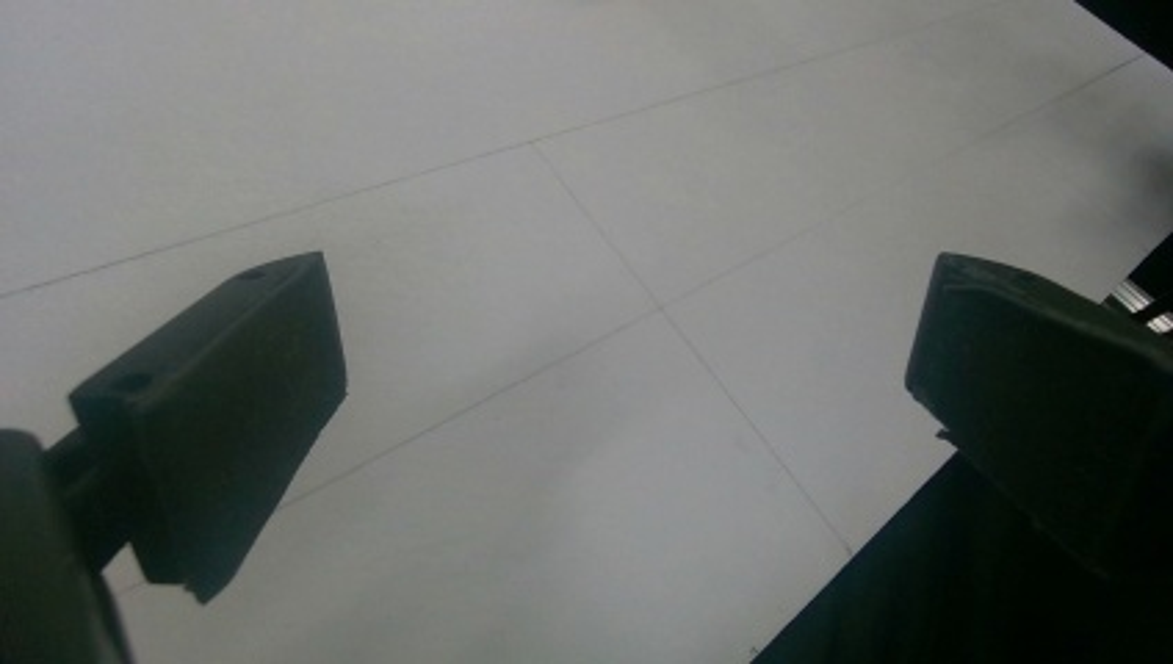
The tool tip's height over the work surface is 9.3 cm.
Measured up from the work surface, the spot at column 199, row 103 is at 0.0 cm.
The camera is 17.9 cm above the work surface.
